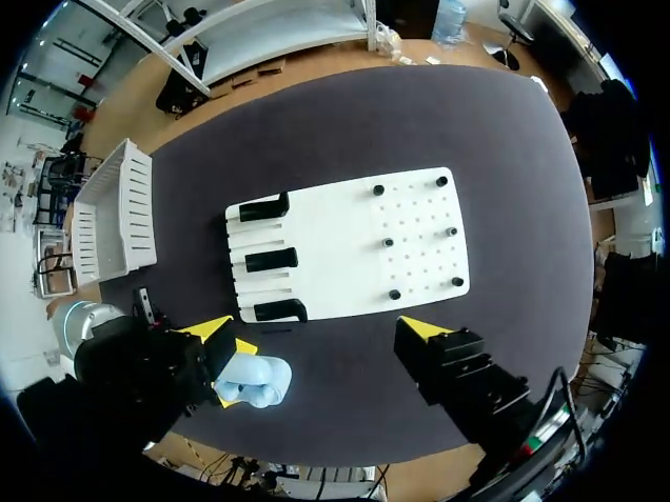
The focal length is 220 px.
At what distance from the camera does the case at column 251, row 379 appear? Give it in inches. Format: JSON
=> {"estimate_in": 3.7}
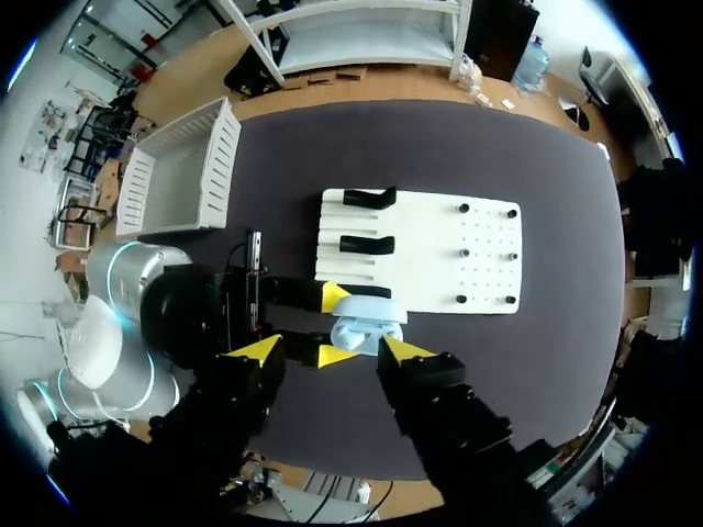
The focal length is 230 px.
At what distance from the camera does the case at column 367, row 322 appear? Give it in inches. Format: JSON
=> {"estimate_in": 5.8}
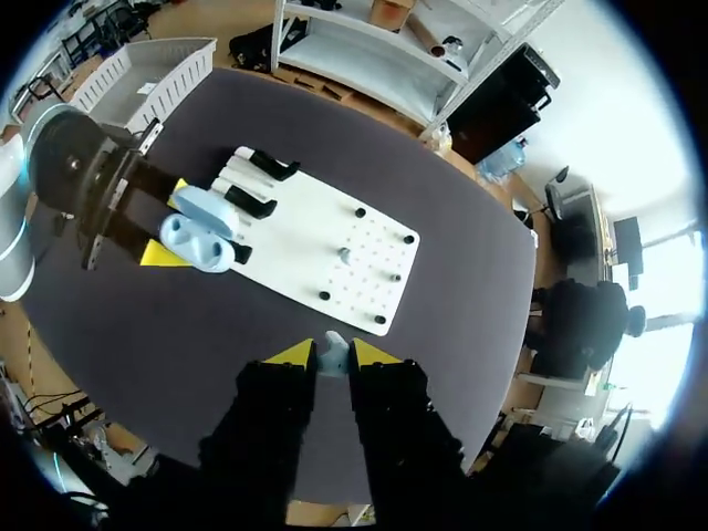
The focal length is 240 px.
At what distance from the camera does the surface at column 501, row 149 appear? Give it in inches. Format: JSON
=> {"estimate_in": 47.1}
